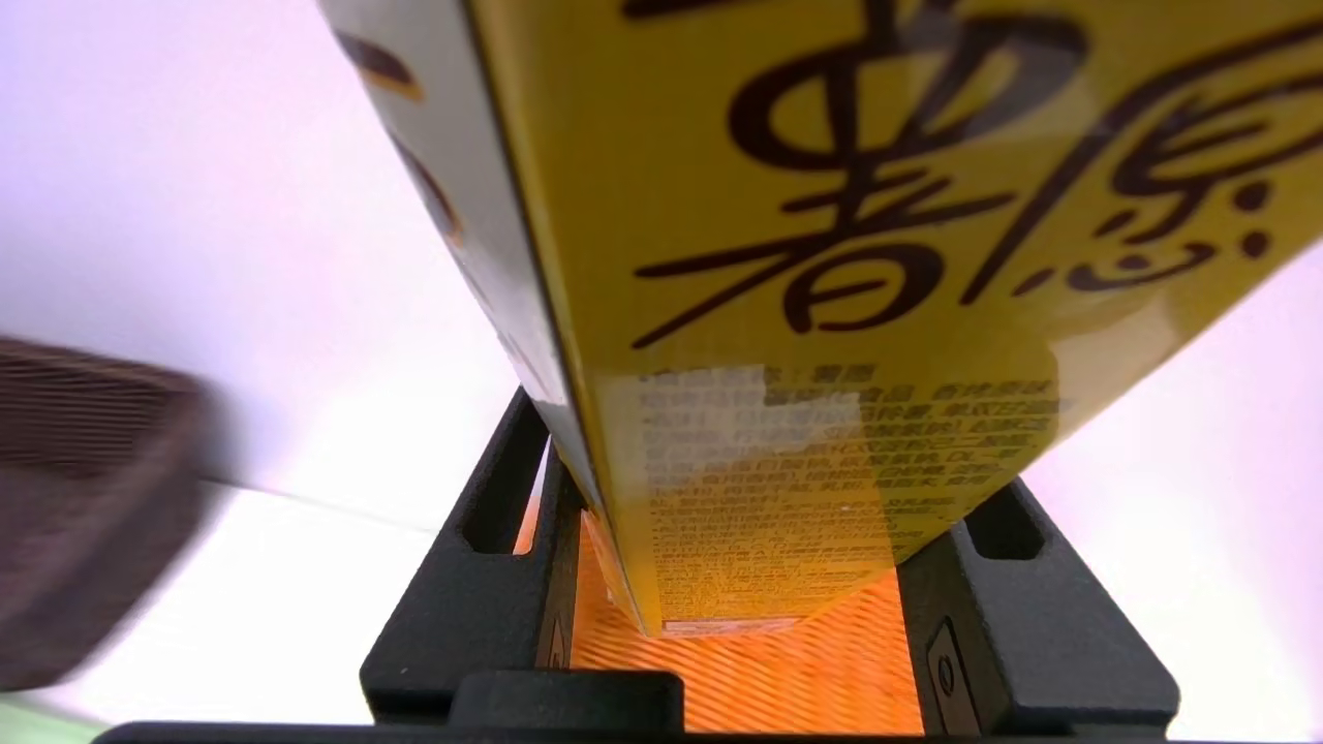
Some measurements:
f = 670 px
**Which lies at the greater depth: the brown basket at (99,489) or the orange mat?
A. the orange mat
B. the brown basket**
B

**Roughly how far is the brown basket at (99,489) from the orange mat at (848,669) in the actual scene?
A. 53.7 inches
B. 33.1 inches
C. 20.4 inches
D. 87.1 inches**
C

